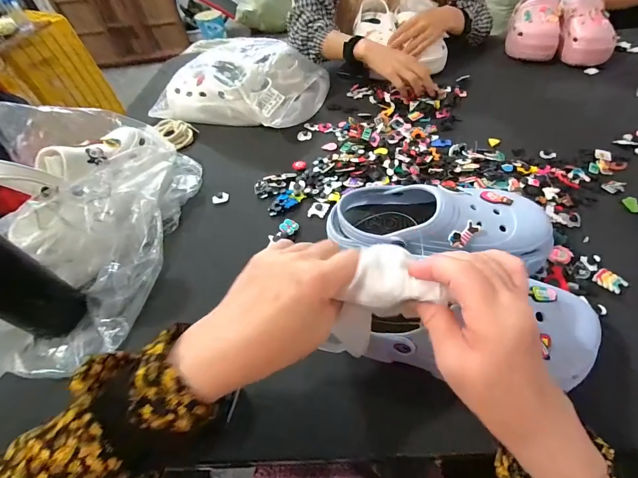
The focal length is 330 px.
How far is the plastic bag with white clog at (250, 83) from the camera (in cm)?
71.4
